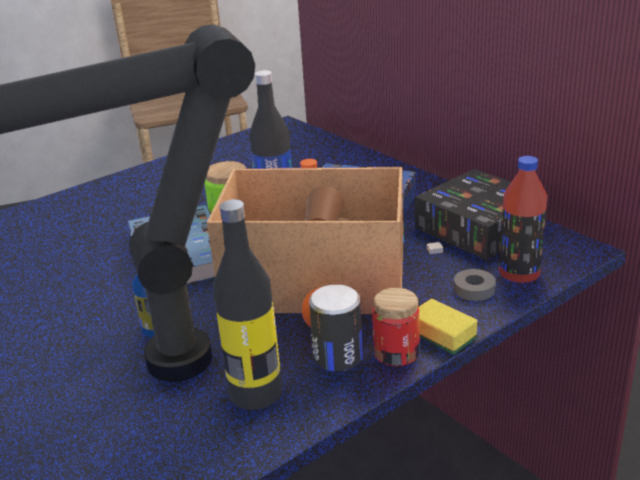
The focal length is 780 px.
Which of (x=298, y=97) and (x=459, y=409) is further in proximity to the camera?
(x=298, y=97)

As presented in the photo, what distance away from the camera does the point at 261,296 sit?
3.310ft

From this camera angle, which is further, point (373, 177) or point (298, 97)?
point (298, 97)

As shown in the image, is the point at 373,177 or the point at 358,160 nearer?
the point at 373,177

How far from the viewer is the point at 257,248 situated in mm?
1233

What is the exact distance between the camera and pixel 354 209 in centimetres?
140.0

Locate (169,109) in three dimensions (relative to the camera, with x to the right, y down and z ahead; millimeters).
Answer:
(-585, -508, 3036)

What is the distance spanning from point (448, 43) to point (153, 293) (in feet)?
2.915

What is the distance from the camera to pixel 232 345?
1.038 meters

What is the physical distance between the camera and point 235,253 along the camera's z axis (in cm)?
98.9

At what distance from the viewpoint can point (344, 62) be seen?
1938mm

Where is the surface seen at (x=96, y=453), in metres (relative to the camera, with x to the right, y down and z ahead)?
(-0.295, 0.282, 1.032)

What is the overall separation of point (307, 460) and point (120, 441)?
253mm

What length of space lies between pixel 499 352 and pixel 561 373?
0.176 meters

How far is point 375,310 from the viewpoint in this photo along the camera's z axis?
1.125 metres

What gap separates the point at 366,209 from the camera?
1398mm

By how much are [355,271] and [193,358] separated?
28.6 centimetres
